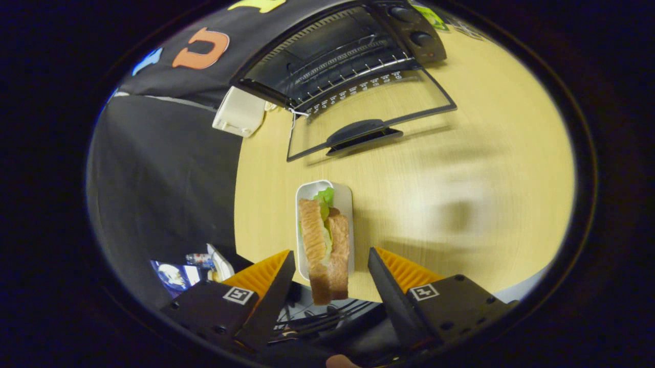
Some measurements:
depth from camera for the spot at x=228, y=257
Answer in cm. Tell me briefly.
72.6 cm.
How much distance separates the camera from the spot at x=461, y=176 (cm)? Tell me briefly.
It's roughly 14.5 cm from the lens.
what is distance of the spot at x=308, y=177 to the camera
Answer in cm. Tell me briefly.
Around 29.0 cm.
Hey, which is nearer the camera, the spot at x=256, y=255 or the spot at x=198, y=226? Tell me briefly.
Looks like the spot at x=256, y=255.
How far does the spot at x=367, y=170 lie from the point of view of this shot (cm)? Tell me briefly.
22.3 cm from the camera.
